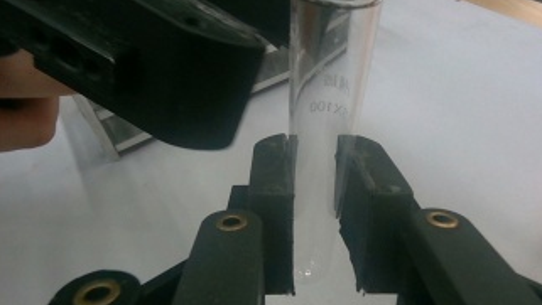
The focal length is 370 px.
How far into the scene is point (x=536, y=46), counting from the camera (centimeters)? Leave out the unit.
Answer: 33.4
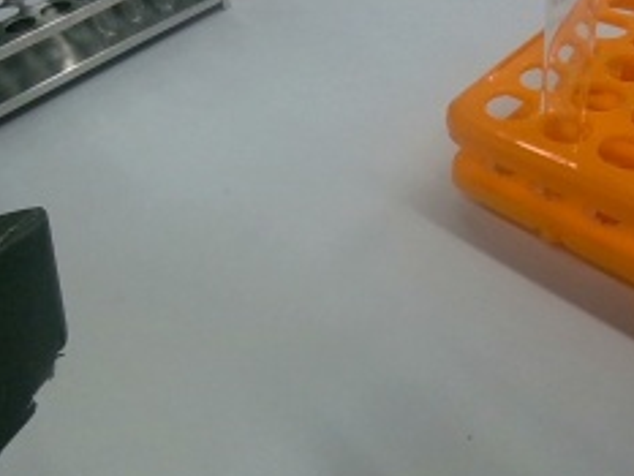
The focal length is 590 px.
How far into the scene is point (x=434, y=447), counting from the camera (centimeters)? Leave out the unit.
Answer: 18.8
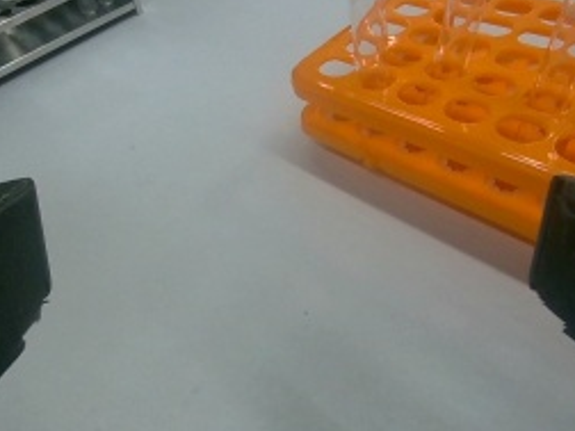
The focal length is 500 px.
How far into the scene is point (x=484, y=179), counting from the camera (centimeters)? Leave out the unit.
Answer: 21.4
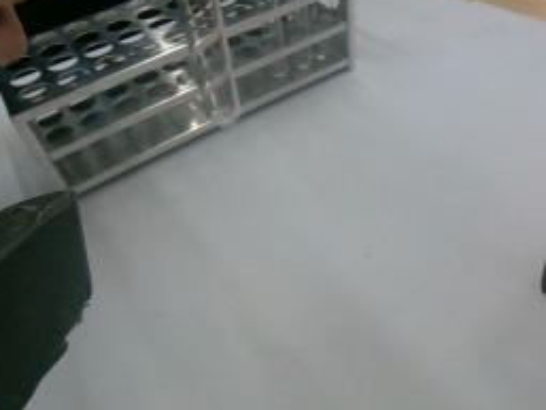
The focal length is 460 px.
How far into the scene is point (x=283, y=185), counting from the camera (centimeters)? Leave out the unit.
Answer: 29.3
